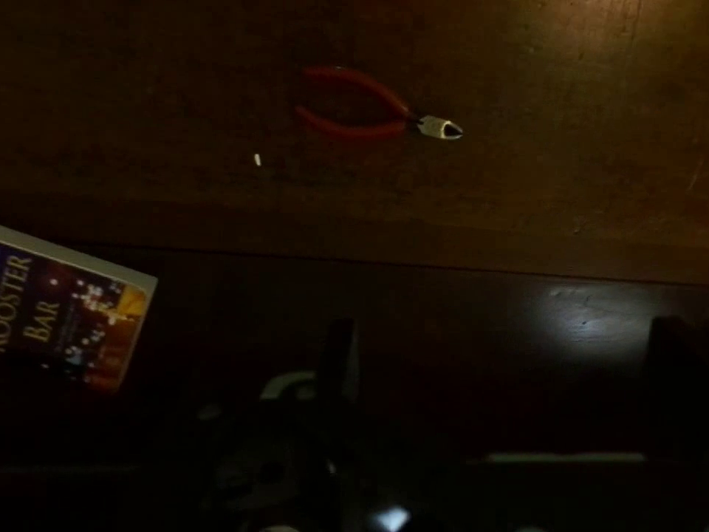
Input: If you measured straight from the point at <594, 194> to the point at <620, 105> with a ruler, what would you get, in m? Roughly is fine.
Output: 0.08 m.
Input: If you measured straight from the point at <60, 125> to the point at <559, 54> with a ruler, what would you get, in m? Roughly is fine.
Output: 0.37 m.
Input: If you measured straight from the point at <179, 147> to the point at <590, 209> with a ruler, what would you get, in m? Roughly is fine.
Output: 0.34 m.
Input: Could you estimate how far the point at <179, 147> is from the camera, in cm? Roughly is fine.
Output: 41 cm.
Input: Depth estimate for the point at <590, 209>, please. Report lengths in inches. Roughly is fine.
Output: 18 in.
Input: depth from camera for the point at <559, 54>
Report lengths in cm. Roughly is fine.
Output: 40 cm.
